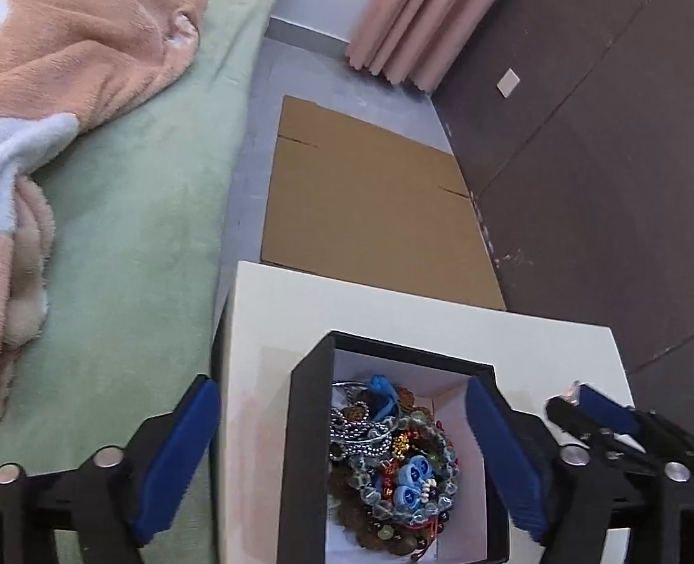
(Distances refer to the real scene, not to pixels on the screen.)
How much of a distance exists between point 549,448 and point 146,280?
225 mm

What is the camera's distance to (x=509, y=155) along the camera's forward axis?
1.151 m

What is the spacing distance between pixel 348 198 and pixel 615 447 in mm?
937

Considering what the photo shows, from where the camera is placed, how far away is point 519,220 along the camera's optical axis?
42.26 inches

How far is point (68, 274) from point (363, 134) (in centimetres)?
119.4

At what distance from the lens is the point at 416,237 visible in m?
1.069

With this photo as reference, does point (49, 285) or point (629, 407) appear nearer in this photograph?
point (49, 285)

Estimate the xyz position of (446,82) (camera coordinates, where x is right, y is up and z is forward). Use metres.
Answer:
(0.455, 0.905, 1.568)

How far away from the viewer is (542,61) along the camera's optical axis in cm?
102.3

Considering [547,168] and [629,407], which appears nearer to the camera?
[629,407]

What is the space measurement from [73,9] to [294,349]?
34.9 centimetres

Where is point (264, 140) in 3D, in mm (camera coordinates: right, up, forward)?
(-230, 397, 1029)

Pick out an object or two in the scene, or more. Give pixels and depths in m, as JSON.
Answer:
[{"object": "dark wall", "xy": [658, 124], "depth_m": 0.645}, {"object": "green sheet", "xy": [137, 226], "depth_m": 0.233}]

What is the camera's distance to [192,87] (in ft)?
1.111

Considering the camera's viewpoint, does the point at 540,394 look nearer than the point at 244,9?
Yes

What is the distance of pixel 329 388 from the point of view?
16.4 cm

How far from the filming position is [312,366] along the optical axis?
19.1cm

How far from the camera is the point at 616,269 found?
0.748 m
